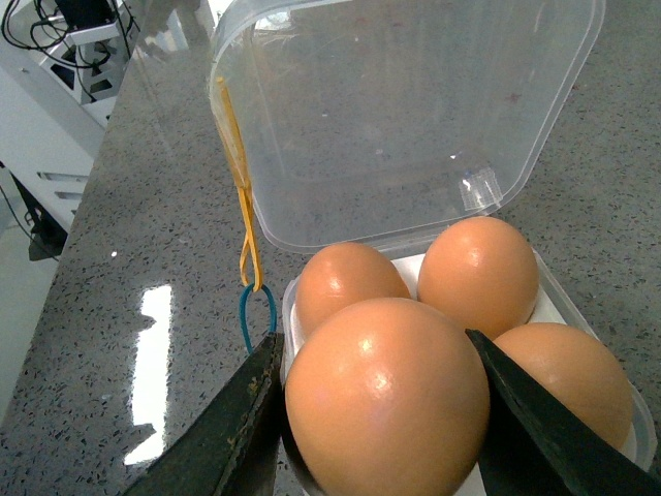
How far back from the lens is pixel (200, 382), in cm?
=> ~18.3 cm
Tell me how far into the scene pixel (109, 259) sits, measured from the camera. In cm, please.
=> ~24.8 cm
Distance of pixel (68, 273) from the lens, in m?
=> ~0.244 m
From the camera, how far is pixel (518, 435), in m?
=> ~0.069 m
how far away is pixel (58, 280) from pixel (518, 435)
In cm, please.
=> ~25.9 cm
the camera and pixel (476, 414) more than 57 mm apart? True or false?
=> True
